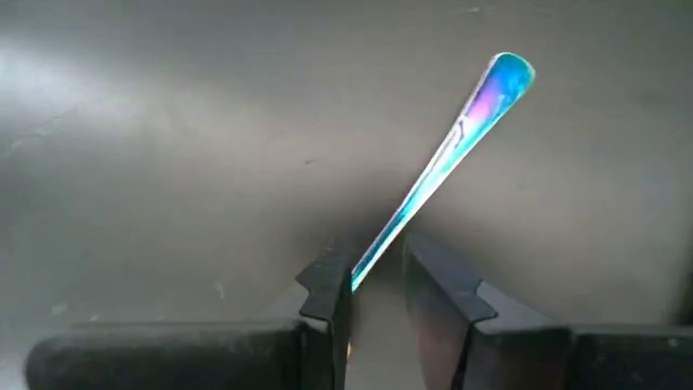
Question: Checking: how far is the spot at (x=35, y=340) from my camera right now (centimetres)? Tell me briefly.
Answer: Roughly 19.1 centimetres from the viewpoint.

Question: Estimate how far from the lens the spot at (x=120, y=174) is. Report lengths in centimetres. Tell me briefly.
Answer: 18.6 centimetres, roughly.

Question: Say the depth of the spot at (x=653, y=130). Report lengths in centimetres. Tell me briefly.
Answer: I'd say 15.3 centimetres.

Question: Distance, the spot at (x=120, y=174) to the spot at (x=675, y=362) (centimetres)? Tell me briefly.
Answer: It's about 21.7 centimetres.

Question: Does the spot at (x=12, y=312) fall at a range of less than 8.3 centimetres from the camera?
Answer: Nope.

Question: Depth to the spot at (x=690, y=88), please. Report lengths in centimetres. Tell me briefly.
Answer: That's 15.1 centimetres.

